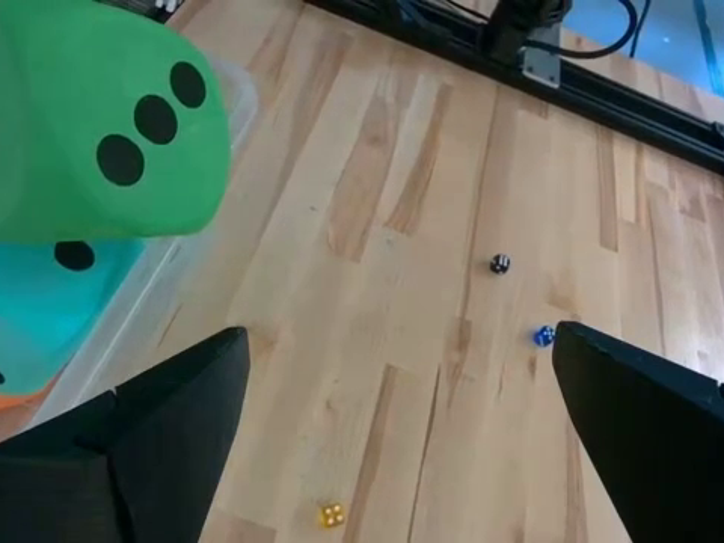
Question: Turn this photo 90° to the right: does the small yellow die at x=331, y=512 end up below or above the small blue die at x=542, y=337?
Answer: above

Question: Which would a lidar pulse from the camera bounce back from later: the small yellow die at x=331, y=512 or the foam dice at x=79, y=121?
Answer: the small yellow die

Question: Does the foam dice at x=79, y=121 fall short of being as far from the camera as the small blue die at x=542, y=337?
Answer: yes

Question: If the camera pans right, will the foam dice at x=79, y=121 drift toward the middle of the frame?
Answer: no

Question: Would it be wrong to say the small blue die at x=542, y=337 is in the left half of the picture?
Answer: yes

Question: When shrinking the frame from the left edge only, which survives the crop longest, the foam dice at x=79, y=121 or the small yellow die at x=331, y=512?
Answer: the small yellow die

